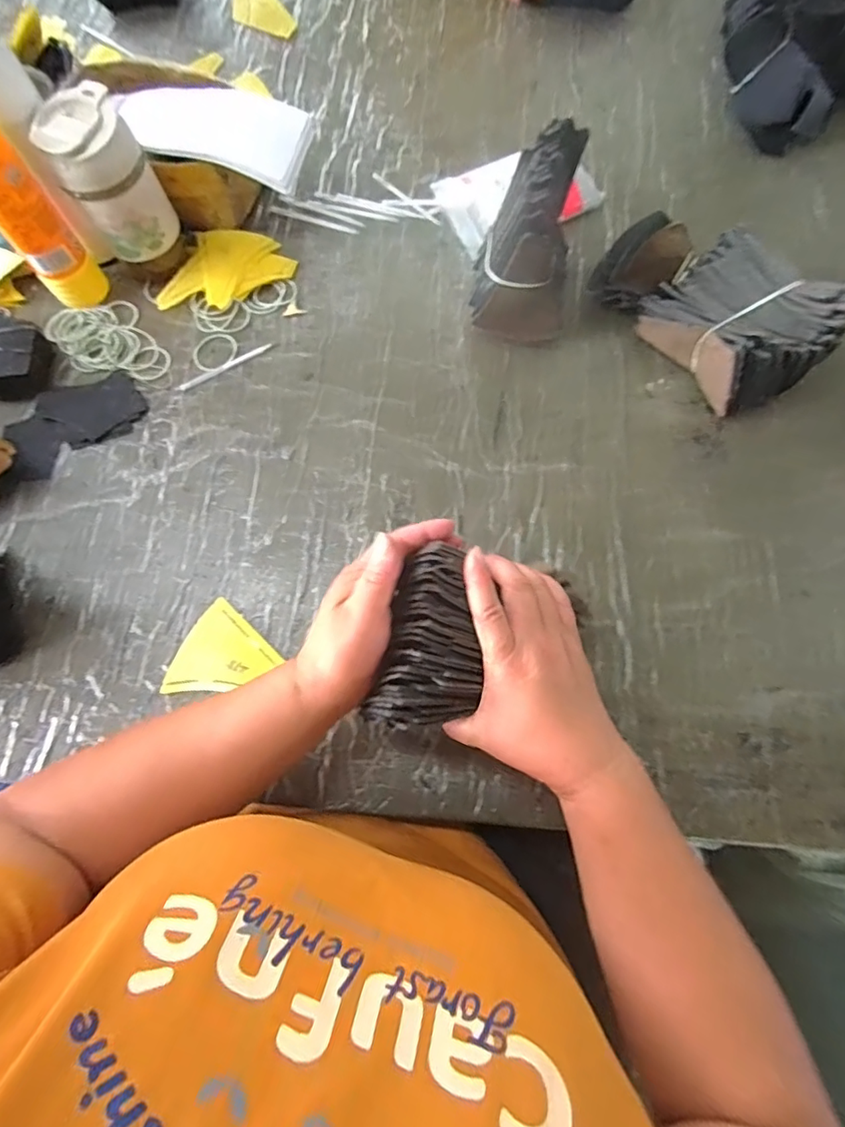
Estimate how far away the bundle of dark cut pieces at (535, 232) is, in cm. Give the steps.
Opposite edges: (553, 121), (520, 343)
Real size ≈ 21.5 cm
Size in the image = sqrt((553 - 520)^2 + (343 - 121)^2) = 224 px
Focal length ≈ 530 px
Depth = focal length * real size / size in the image = 530 * 21.5 / 224 = 50.9 cm
